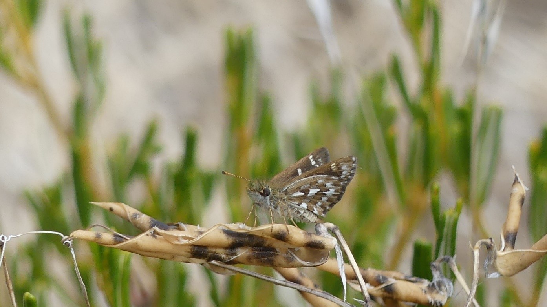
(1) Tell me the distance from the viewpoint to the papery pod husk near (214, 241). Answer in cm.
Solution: 11.1 cm
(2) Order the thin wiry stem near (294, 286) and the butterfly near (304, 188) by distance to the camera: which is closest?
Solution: The thin wiry stem
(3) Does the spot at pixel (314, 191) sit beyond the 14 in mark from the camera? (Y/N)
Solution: N
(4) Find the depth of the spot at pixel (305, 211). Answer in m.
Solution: 0.144 m
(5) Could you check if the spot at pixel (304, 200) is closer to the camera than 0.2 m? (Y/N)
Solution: Y
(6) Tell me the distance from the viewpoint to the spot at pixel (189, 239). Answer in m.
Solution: 0.111 m
